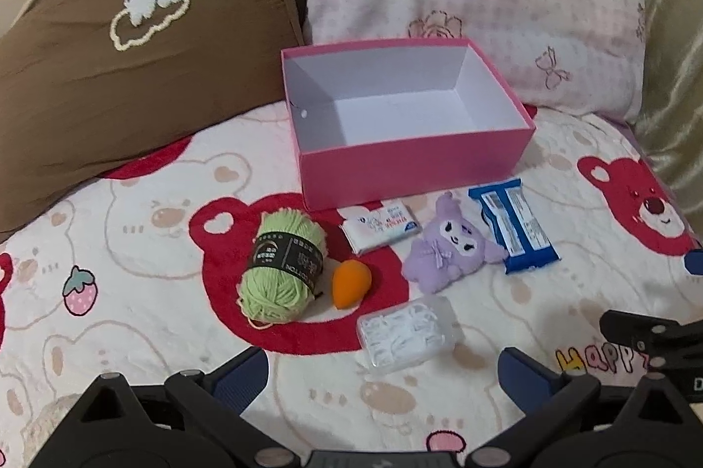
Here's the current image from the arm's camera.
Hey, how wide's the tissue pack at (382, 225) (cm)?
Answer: Best guess: 4.7 cm.
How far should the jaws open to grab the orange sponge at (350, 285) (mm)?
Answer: 43 mm
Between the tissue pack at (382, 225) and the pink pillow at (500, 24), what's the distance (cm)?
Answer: I'd say 40.1 cm.
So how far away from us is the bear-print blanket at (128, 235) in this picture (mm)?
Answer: It's roughly 414 mm from the lens.
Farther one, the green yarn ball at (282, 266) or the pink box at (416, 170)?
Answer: The pink box is more distant.
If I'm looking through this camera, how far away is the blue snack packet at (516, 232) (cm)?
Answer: Close to 43.8 cm.
